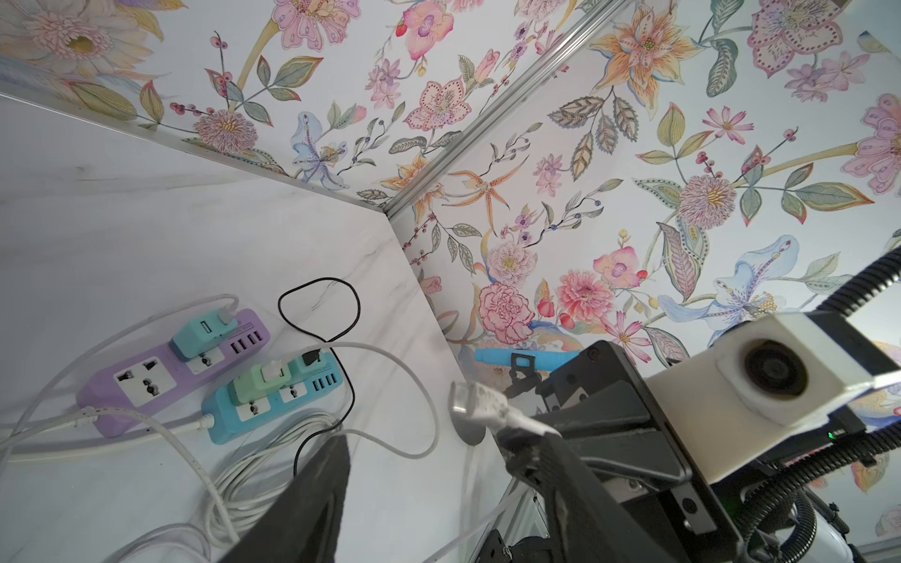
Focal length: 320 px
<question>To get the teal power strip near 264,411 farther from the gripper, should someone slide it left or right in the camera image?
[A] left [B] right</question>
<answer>[A] left</answer>
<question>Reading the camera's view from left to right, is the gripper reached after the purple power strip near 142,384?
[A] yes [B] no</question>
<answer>[A] yes</answer>
